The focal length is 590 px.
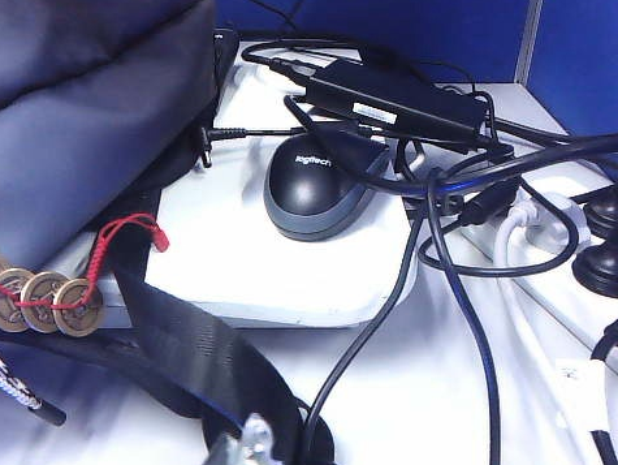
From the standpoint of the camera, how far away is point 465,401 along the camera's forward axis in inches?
11.48

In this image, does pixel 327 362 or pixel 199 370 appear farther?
pixel 327 362

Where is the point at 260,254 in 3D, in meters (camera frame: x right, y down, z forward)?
(-0.024, 0.011, 0.297)

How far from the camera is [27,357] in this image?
0.310m

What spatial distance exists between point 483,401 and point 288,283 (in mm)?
110

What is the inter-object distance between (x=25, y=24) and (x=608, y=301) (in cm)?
31.5

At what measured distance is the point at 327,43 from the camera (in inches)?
24.55

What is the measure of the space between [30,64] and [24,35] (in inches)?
0.50

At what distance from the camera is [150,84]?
279 mm

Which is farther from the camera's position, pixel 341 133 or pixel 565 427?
pixel 341 133

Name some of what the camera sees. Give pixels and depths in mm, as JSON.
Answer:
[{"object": "black strap", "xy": [195, 353], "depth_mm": 207}, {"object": "black adapter", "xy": [394, 102], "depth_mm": 422}, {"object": "mouse", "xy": [319, 185], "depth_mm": 300}]

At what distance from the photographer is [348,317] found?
0.890 feet

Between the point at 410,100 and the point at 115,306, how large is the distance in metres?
0.262

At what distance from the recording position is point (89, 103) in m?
0.262

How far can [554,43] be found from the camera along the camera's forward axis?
60.8 cm

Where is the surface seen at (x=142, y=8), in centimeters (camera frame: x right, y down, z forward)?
(-7.8, -10.5, 27.3)

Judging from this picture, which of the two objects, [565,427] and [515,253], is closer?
[565,427]

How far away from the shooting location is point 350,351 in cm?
24.1
